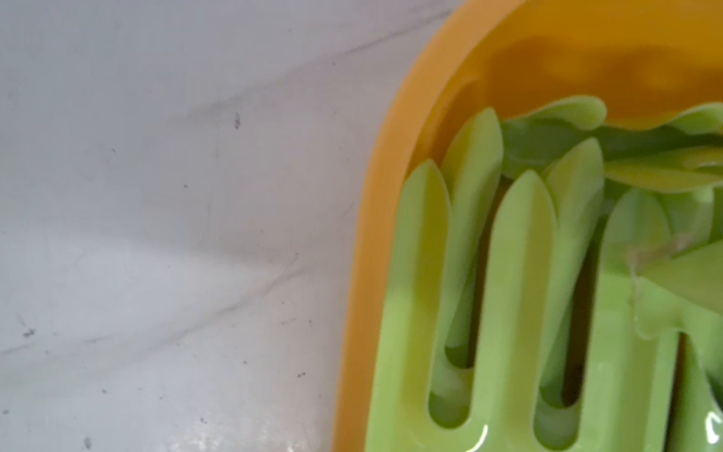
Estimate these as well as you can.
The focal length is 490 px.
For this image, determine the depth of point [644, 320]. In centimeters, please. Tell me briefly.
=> Point [644, 320] has a depth from the camera of 11.4cm.
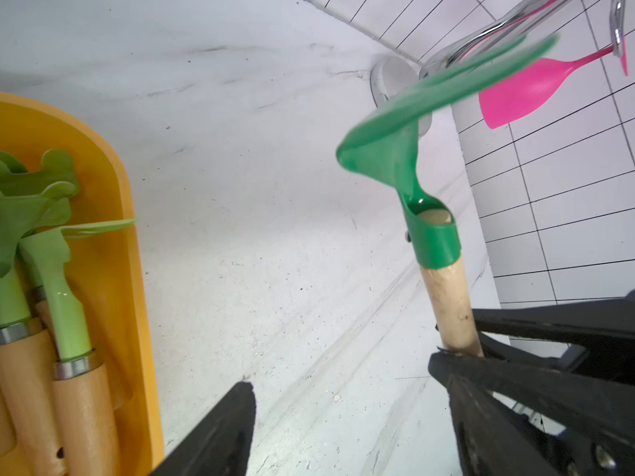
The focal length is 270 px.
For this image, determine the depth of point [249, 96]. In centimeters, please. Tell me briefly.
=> Point [249, 96] has a depth from the camera of 31.6cm.
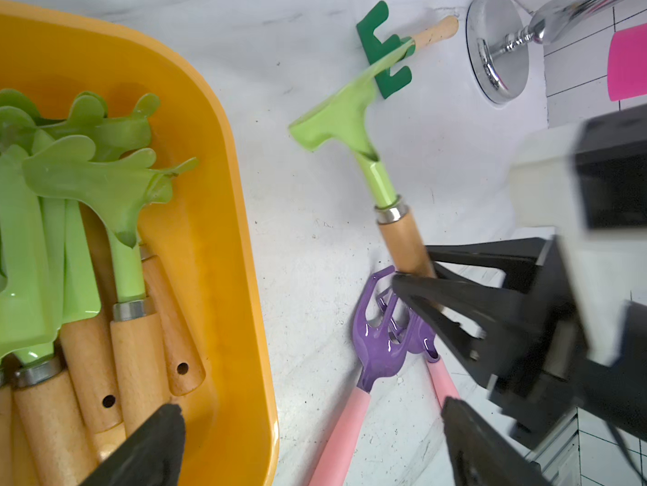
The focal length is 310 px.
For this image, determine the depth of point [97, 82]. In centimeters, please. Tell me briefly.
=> Point [97, 82] has a depth from the camera of 15.1cm.
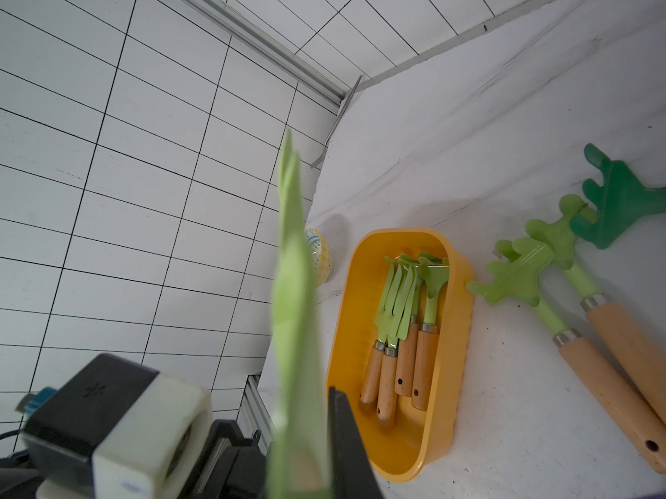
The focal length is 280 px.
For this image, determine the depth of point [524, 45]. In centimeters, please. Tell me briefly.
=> Point [524, 45] has a depth from the camera of 35.1cm.
